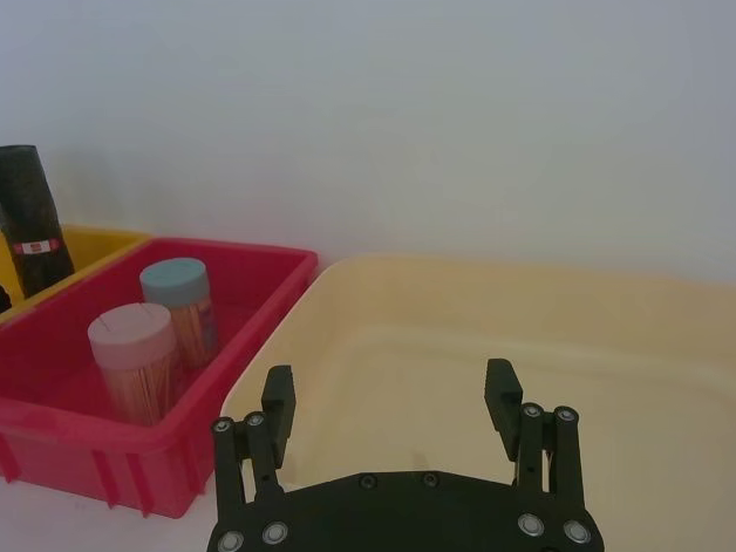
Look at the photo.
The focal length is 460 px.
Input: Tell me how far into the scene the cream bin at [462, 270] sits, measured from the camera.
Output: 37.3 centimetres.
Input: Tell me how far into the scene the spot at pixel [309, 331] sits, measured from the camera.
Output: 34.2 centimetres.
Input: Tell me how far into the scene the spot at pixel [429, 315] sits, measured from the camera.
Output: 40.2 centimetres.
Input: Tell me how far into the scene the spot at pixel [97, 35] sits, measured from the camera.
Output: 37.6 centimetres.
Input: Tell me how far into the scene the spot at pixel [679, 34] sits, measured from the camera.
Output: 30.2 centimetres.
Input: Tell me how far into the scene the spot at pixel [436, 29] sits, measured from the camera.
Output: 32.7 centimetres.
